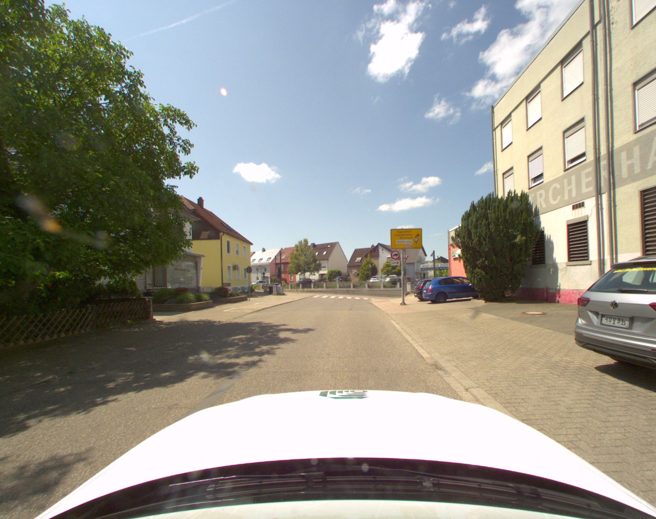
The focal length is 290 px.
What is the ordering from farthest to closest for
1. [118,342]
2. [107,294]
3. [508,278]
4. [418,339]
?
[508,278] → [107,294] → [118,342] → [418,339]

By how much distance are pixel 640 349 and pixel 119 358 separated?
30.2ft

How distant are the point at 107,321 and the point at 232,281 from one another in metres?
26.4

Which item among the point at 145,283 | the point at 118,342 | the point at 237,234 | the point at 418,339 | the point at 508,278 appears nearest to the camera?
the point at 418,339

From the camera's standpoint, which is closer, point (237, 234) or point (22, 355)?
point (22, 355)

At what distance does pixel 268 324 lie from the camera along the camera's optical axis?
424 inches

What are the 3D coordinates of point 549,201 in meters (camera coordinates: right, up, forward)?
(10.00, 2.53, 13.07)

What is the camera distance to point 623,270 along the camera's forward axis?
12.8 ft

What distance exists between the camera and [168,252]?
11089 mm

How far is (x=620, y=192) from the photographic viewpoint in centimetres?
962

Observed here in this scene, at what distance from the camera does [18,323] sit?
7.90 metres

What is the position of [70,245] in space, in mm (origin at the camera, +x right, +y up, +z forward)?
(-6140, 293, 7347)

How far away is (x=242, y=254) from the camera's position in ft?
135

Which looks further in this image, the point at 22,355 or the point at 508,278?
the point at 508,278

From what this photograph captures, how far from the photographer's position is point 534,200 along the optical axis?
1413 centimetres

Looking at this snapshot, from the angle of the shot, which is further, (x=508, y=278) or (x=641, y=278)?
(x=508, y=278)

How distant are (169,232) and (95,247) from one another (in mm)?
2417

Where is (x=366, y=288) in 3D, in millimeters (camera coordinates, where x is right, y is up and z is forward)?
(6203, -4692, 46678)

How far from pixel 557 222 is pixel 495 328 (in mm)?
8052

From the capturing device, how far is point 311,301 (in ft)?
85.6

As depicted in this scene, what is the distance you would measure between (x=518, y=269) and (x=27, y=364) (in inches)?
668

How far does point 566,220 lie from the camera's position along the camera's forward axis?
12.0m

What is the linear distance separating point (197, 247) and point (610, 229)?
33.4m
